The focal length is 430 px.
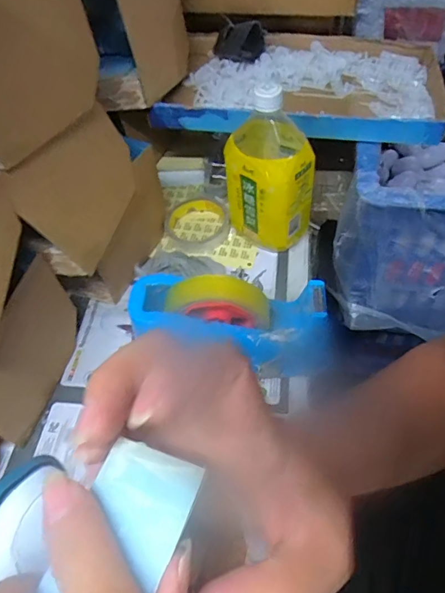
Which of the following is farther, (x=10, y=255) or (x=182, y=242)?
(x=182, y=242)

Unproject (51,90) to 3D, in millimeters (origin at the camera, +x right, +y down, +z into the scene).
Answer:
(-153, -185, 391)

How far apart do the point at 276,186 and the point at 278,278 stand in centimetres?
12.6

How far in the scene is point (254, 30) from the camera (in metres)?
0.582

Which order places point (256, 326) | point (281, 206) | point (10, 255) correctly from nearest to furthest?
point (10, 255)
point (256, 326)
point (281, 206)

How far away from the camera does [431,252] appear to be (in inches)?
20.66

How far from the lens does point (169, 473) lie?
0.472 ft

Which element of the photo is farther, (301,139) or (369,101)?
(369,101)

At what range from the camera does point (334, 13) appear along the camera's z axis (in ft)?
1.960

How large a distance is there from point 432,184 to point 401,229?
0.351 meters

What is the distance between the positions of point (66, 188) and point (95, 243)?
6.1 cm

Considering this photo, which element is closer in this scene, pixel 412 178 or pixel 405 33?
pixel 412 178

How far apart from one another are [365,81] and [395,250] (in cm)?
25.1

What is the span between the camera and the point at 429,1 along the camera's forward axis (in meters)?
0.985

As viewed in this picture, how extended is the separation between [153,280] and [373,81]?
429 millimetres

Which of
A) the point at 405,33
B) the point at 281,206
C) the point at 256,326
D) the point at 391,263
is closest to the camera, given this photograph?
the point at 256,326

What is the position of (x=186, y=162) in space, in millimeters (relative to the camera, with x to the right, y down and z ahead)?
(-54, -207, 659)

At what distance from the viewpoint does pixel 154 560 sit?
12.9 cm

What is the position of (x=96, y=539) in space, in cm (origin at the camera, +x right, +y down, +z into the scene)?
(-3.6, 7.1, 12.5)

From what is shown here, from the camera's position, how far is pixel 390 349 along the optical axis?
758 mm

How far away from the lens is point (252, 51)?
1.929 ft

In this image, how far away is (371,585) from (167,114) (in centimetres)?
61.6

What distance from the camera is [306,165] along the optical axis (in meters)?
0.473
